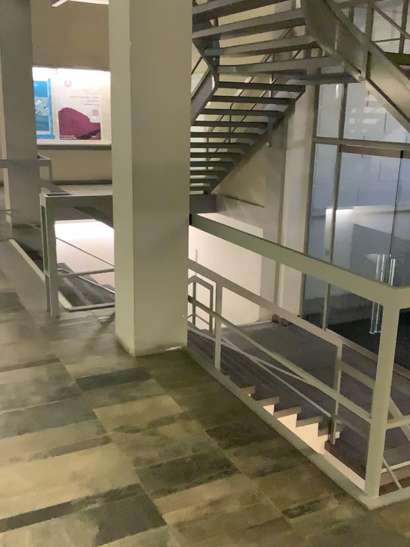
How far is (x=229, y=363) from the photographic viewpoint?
3.51 m

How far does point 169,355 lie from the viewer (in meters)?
3.88

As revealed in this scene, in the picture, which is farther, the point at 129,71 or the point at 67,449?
the point at 129,71

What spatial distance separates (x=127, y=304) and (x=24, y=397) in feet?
2.75

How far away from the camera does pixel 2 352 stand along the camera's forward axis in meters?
3.82

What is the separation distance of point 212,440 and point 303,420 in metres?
0.44

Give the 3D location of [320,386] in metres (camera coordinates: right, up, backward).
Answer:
(0.52, -0.51, -2.73)

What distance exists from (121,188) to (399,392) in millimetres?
1921

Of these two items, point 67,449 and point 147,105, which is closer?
point 67,449

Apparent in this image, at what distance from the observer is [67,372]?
11.7 ft

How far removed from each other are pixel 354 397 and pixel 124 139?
193cm

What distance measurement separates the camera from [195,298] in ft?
12.7

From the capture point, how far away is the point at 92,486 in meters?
2.48

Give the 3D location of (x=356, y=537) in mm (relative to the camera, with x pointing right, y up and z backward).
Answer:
(559, -970, -2198)

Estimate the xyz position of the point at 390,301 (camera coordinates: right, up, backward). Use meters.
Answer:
(0.71, -0.11, -2.30)

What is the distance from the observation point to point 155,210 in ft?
11.9

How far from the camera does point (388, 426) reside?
2.44 m

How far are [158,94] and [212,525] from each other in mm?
2345

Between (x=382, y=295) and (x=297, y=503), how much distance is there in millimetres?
892

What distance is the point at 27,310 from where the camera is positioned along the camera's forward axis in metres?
4.61
